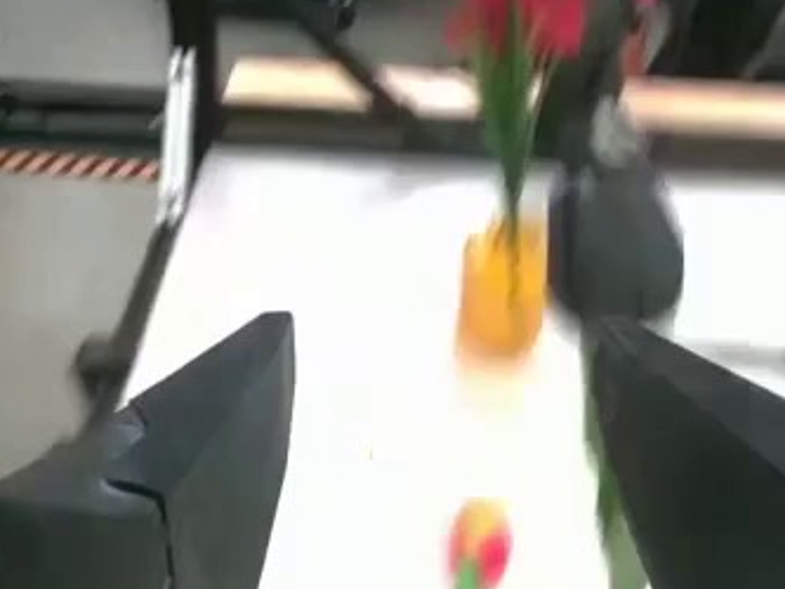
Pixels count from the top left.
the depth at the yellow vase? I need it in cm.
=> 52.4 cm
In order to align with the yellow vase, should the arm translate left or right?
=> Right
